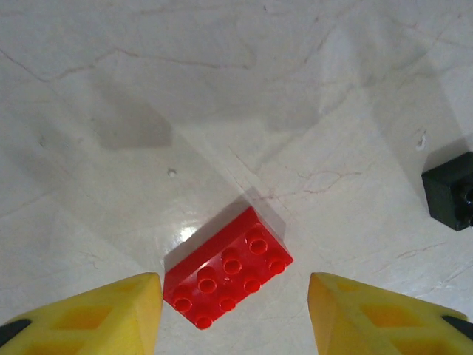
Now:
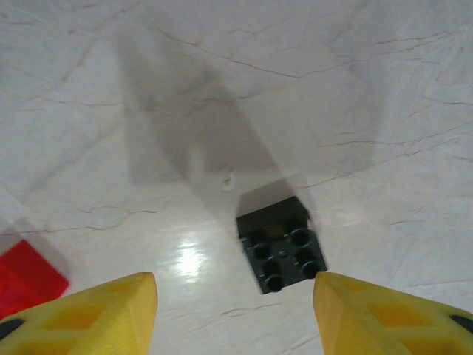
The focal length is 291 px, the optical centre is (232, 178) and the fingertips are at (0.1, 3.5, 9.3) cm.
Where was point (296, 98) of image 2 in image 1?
out of view
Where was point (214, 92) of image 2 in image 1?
[421, 67]
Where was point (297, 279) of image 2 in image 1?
out of view
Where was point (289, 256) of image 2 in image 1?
out of view
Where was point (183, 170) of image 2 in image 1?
[387, 135]
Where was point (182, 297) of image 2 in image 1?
[368, 245]
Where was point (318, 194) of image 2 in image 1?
out of view
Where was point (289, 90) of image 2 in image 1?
out of view
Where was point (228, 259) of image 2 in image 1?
[409, 210]
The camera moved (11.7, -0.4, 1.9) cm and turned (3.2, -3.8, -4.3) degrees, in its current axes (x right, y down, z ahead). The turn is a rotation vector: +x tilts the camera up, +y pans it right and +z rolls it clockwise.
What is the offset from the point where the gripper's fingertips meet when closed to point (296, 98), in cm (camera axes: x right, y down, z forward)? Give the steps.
Match in image 1: out of view, so can't triangulate
Depth ≈ 12.6 cm
Right of the camera = (x − centre x) × depth ÷ focal length = (296 − 232) × 12.6 ÷ 291 = 2.8 cm
Down from the camera = (y − centre y) × depth ÷ focal length = (98 − 178) × 12.6 ÷ 291 = -3.5 cm
Offset = (right, down, depth) − fingertips = (2.8, -3.5, 12.6) − (0.1, 3.5, 9.3) = (2.7, -7.0, 3.3) cm
Between the fingers? no
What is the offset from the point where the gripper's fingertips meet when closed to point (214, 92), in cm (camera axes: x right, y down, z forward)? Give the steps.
Match in image 1: (421, 67)
Lens distortion: small
Corrected for the turn = (421, 67) rotated by (-3.2, 3.8, 4.3) degrees = (453, 96)
Shift in x = 453 − 214 = 239 px
Pixels from centre = 453 − 232 = 221 px
Depth = (focal length × move right − pixels from centre × move ahead) ÷ shift = (291 × 11.7 − 221 × 1.9) ÷ 239 = (3404.7 − 419.9) ÷ 239 = 2984.8 ÷ 239 = 12.5 cm
Right of the camera = (x − centre x) × depth ÷ focal length = (214 − 232) × 12.5 ÷ 291 = -0.8 cm
Down from the camera = (y − centre y) × depth ÷ focal length = (92 − 178) × 12.5 ÷ 291 = -3.7 cm
Offset = (right, down, depth) − fingertips = (-0.8, -3.7, 12.5) − (0.1, 3.5, 9.3) = (-0.9, -7.2, 3.2) cm
Between the fingers? no
